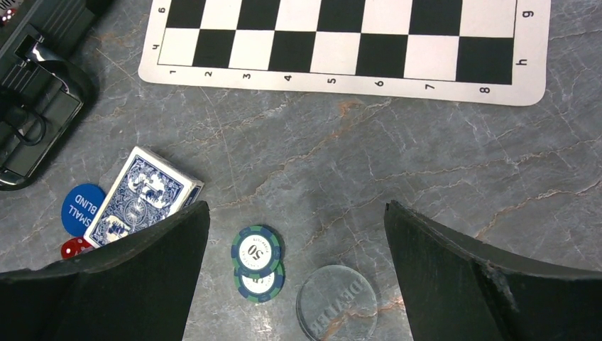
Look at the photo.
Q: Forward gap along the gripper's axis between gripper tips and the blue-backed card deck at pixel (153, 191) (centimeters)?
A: I'd say 6.2 cm.
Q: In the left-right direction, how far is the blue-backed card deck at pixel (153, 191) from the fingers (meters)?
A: My estimate is 0.116 m to the left.
